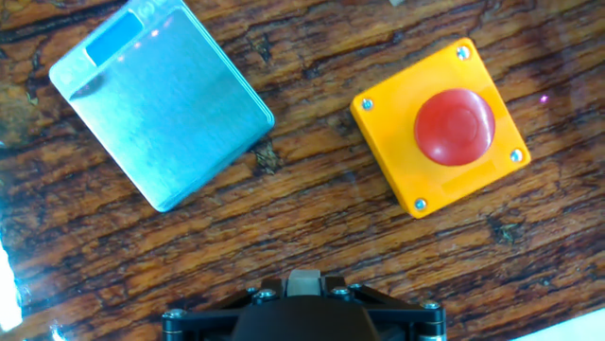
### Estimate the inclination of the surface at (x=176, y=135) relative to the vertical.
89°

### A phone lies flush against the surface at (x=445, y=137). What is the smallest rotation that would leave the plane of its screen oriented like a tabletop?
8°

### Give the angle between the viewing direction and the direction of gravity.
4°

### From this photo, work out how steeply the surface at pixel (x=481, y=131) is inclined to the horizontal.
14°

